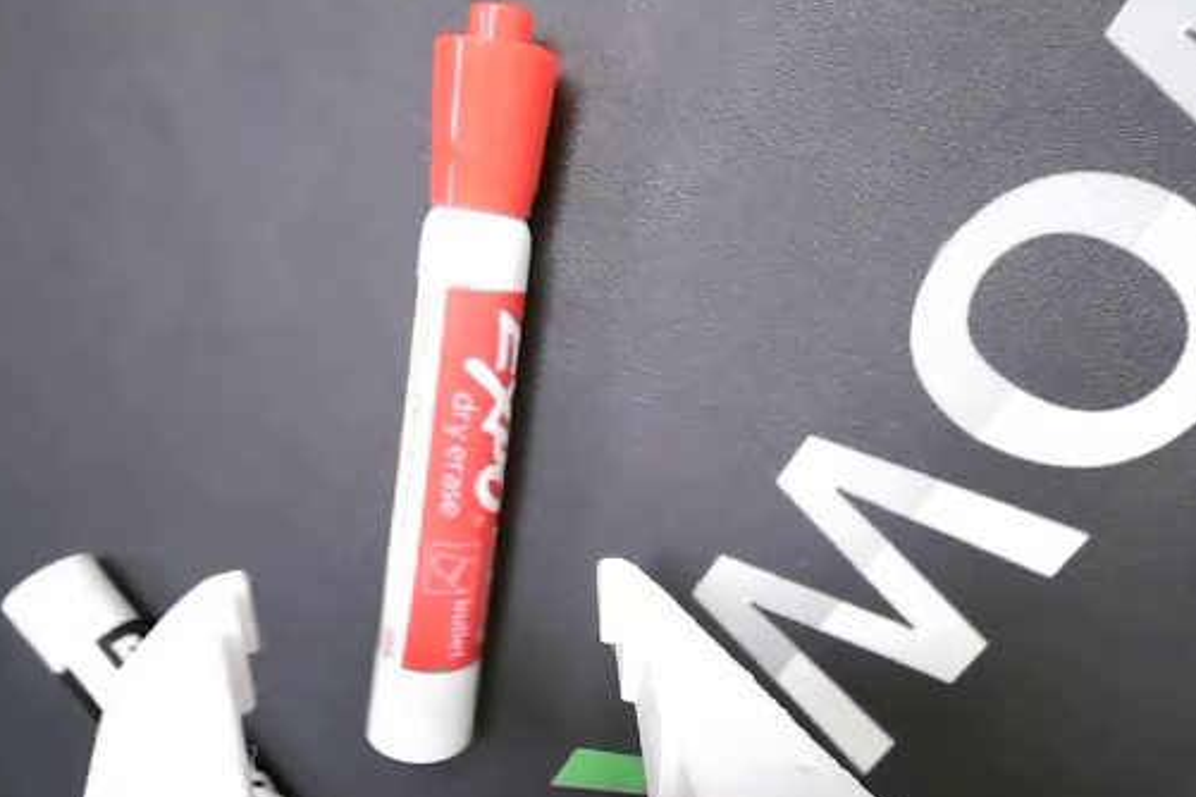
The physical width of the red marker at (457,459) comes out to 0.9 inches.
